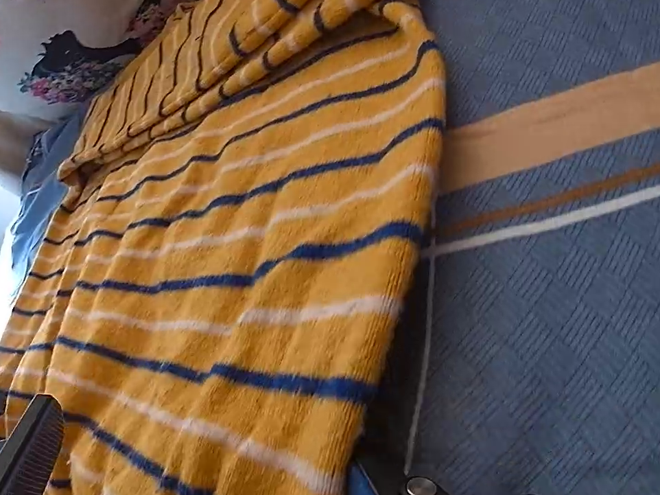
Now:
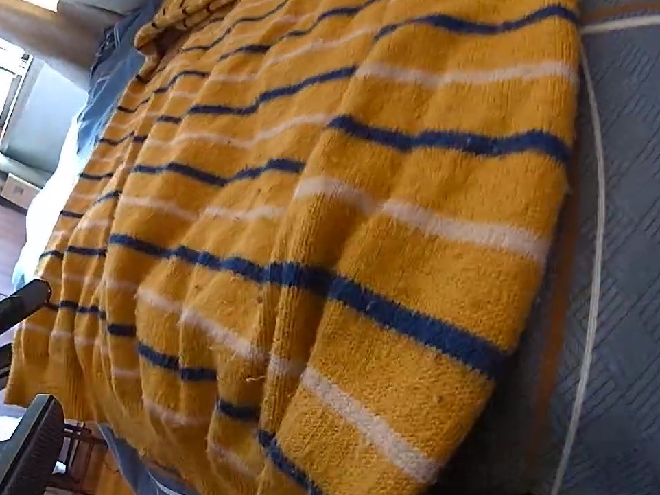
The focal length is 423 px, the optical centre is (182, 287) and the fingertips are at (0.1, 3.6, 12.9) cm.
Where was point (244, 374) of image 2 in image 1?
out of view
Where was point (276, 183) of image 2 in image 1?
[170, 388]
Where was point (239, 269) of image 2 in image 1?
[141, 465]
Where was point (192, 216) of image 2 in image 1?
[109, 394]
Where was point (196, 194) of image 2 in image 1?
[111, 374]
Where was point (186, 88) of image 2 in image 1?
[101, 251]
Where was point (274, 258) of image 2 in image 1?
[168, 471]
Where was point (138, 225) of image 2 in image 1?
[66, 400]
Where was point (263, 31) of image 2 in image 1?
[166, 201]
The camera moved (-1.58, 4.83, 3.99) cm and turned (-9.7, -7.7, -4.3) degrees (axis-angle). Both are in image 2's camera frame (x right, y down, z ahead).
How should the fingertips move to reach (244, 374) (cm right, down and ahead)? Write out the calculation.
In image 1: out of view, so can't triangulate
Estimated depth ~ 11.6 cm
Right of the camera ~ 1.8 cm
Down from the camera ~ 2.5 cm
From the fingertips = (right, down, depth) - fingertips = (1.8, 2.5, 11.6) - (0.1, 3.6, 12.9) = (1.7, -1.1, -1.3) cm
Between the fingers? maybe
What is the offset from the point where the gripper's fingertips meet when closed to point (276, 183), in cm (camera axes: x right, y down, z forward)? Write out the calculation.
In image 1: (170, 388)
Lens distortion: small
Corrected for the turn = (170, 388) rotated by (9.7, 7.7, 4.3) degrees = (222, 316)
Disparity in y = 316 - 183 = 133 px
Pixels from centre = 316 - 287 = 29 px
Depth = (focal length * move down - pixels from centre * move ahead) / disparity = (423 * 4.83 - 29 * 3.99) / 133 = (2043.09 - 115.71) / 133 = 1927.38 / 133 = 14.5 cm
Right of the camera ~ 3.3 cm
Down from the camera ~ -3.7 cm
From the fingertips = (right, down, depth) - fingertips = (3.3, -3.7, 14.5) - (0.1, 3.6, 12.9) = (3.2, -7.3, 1.6) cm
Between the fingers? no
